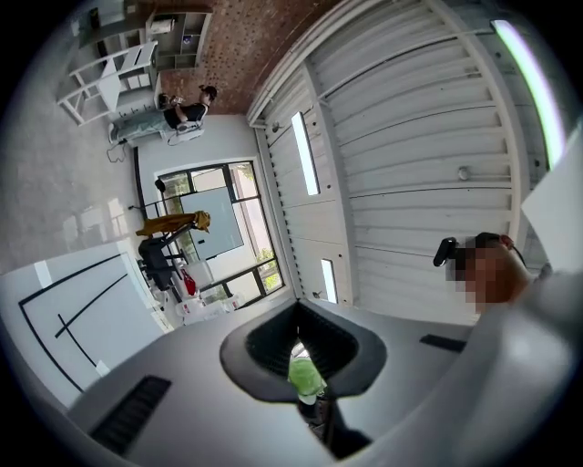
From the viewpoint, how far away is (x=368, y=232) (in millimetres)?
1608

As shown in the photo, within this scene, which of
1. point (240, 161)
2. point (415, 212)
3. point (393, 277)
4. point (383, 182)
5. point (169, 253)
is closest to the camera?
point (415, 212)

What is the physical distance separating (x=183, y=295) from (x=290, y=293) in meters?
2.570

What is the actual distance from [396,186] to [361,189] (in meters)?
0.415

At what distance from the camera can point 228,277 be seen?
279.6 centimetres

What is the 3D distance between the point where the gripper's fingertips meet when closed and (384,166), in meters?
1.622

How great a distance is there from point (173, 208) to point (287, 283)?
314.1cm

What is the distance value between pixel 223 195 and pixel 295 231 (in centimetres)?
157.3

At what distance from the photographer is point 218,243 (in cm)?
217.6

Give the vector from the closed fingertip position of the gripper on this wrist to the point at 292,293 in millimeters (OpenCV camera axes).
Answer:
(-1, 1597, 3424)

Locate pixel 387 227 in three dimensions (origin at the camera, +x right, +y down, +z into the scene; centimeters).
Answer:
(107.9, -5.1, 138.9)

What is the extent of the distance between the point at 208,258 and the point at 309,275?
213.1cm

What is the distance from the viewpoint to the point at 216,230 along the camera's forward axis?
2149mm

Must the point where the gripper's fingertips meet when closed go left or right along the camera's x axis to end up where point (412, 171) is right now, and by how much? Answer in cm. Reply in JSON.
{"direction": "right", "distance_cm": 112.3}

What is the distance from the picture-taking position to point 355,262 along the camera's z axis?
1.853m

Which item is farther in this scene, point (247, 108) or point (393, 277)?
point (247, 108)

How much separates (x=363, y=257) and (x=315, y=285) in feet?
5.119

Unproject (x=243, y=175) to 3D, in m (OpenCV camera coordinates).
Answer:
(-1.115, -1.289, 2.924)

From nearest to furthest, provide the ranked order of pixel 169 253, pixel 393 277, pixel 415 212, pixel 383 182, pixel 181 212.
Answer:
pixel 415 212 < pixel 383 182 < pixel 393 277 < pixel 169 253 < pixel 181 212

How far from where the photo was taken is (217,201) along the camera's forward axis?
2.134 metres

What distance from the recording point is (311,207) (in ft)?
7.612

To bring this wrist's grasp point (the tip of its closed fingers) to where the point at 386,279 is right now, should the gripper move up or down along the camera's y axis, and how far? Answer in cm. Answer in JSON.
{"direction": "down", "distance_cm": 57.1}

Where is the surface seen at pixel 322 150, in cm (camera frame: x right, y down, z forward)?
(41.0, -114.5, 174.1)

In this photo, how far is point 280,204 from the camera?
3.038m

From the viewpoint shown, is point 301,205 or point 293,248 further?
point 293,248

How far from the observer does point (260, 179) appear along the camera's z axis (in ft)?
9.544

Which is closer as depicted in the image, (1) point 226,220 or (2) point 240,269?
(1) point 226,220
